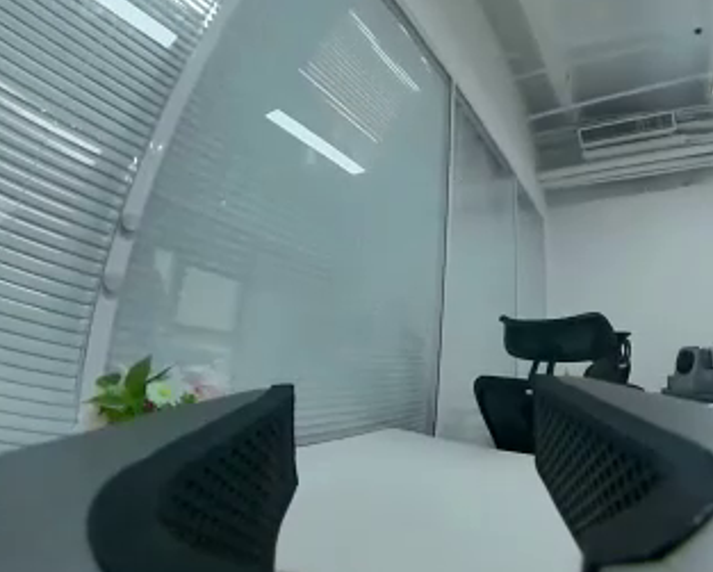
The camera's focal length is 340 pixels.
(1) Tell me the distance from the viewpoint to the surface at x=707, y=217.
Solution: About 2312 millimetres
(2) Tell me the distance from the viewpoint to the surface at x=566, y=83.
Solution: About 2406 millimetres
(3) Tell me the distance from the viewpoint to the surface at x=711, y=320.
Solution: About 2206 millimetres
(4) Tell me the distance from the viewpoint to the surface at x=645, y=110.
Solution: About 2475 millimetres
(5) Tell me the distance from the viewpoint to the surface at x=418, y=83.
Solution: About 1249 millimetres
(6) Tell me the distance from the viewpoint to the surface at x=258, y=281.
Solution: About 728 millimetres
